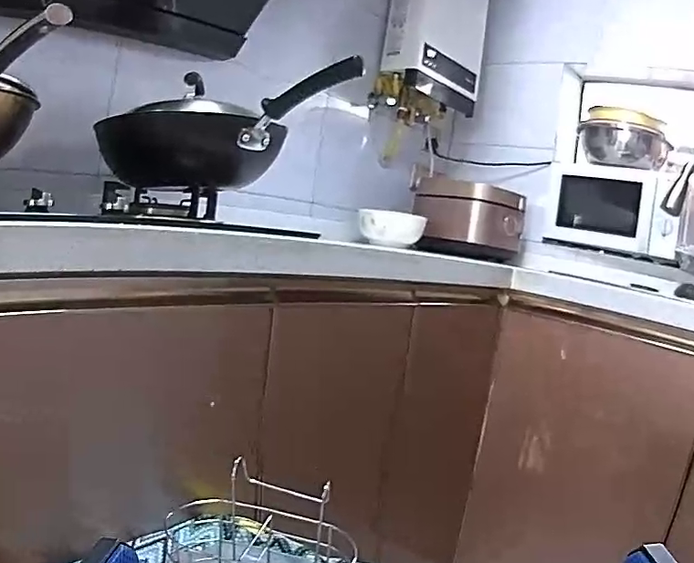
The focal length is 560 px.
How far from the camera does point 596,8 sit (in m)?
1.53

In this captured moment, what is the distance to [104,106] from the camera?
102.2 cm

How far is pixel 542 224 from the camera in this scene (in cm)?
162.8

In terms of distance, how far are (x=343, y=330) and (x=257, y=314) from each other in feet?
0.52

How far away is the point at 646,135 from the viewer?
1412 mm

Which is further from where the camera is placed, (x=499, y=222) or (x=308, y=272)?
(x=499, y=222)

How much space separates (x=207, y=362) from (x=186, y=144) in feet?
1.13

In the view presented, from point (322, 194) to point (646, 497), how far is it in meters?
1.07

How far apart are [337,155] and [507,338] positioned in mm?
700

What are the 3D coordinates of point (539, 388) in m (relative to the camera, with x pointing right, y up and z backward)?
(0.383, -0.206, -1.063)

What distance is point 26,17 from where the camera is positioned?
2.771ft

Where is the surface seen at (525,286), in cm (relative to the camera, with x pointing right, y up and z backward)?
(35.5, -0.3, -109.1)

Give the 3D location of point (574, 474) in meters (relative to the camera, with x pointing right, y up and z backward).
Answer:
(0.449, -0.368, -0.997)

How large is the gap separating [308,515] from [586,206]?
1200 millimetres

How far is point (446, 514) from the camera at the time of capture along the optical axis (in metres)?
1.10

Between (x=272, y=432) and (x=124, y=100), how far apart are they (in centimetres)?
76.0

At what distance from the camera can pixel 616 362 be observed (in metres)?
0.96

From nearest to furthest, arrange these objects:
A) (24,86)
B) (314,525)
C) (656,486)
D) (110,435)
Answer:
(110,435)
(24,86)
(314,525)
(656,486)

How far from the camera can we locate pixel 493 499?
111.4cm

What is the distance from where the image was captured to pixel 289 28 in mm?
1328

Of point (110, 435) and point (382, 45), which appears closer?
point (110, 435)

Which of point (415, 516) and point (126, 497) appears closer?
point (126, 497)

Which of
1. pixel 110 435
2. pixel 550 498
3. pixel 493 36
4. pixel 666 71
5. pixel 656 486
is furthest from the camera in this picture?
pixel 493 36
